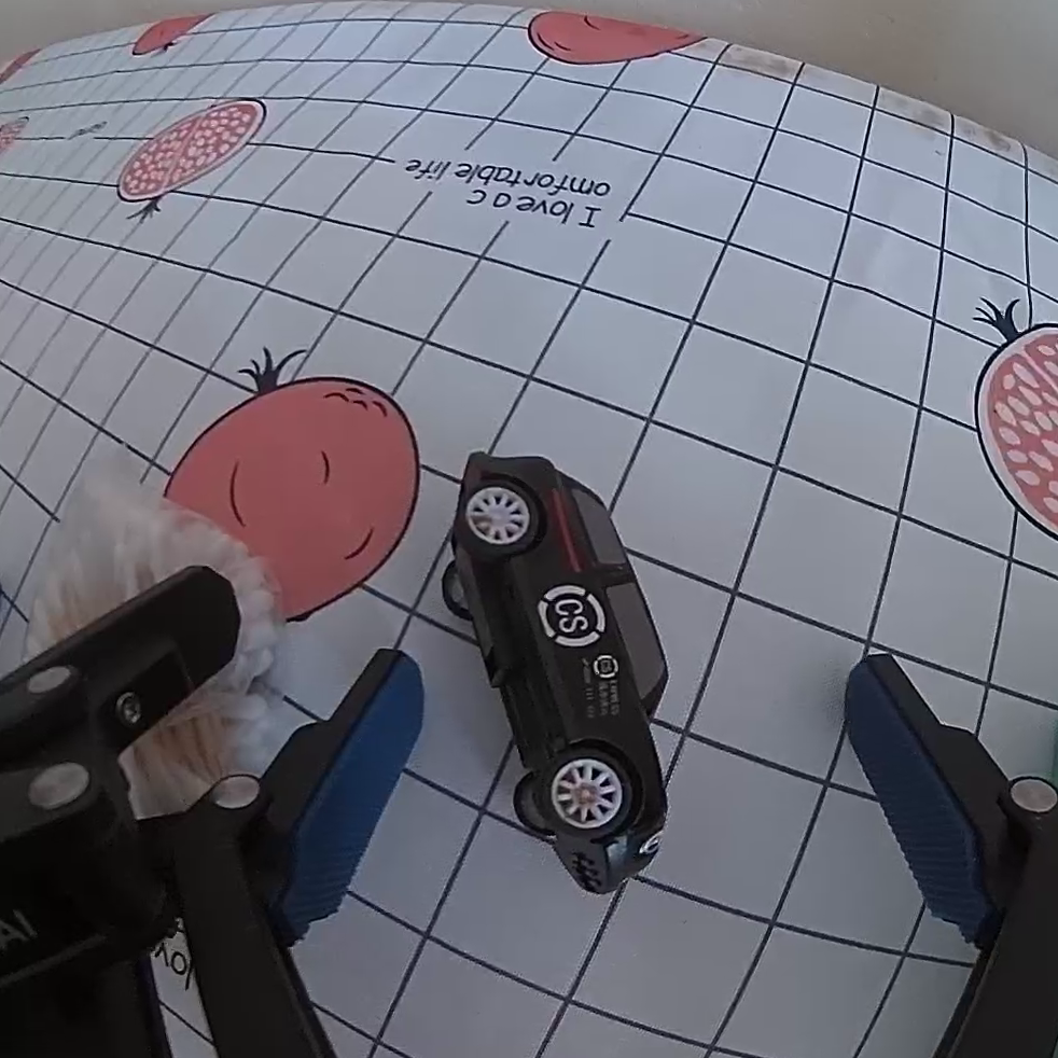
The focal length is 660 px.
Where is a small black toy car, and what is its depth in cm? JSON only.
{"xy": [541, 576], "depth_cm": 9.9}
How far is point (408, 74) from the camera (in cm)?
21.0
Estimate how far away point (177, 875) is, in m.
0.053
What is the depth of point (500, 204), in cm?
17.5
